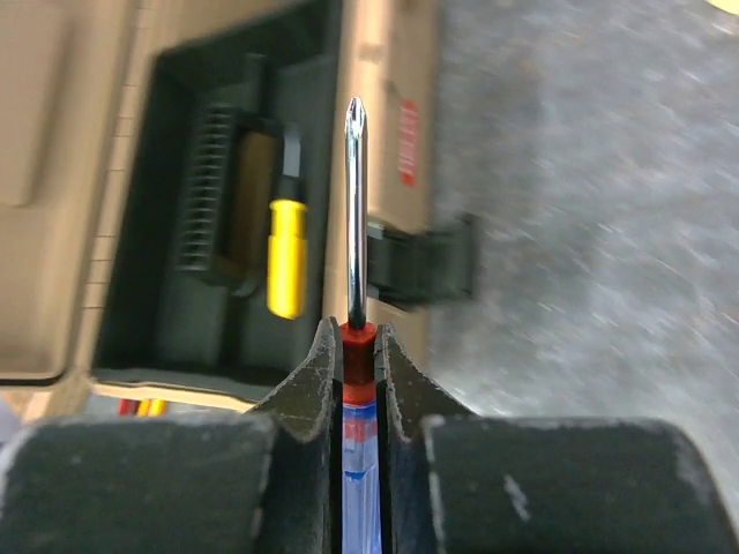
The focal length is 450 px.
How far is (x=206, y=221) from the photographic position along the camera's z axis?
0.305 m

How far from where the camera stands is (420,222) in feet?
1.328

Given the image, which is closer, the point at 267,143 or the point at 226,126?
the point at 226,126

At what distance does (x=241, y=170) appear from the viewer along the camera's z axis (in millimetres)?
327

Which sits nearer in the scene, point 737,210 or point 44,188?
point 737,210

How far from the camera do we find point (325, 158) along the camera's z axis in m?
0.275

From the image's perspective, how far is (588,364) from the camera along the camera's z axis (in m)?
0.343

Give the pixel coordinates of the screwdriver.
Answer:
[356,231]

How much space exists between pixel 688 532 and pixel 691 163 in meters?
0.393

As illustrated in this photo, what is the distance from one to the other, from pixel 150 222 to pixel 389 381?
13.56 inches

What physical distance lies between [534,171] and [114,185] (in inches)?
14.09

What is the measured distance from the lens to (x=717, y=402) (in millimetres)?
302

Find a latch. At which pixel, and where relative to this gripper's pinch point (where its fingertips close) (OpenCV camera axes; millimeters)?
(427, 266), offset (40, -25, 134)

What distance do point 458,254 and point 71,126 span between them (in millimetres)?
334

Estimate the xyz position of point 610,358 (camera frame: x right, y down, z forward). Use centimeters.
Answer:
(18.2, 6.0, 33.7)

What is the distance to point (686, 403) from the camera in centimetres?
31.0

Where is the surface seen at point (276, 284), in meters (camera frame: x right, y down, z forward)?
(-0.062, 0.004, 0.311)

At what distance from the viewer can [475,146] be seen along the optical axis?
0.423 meters
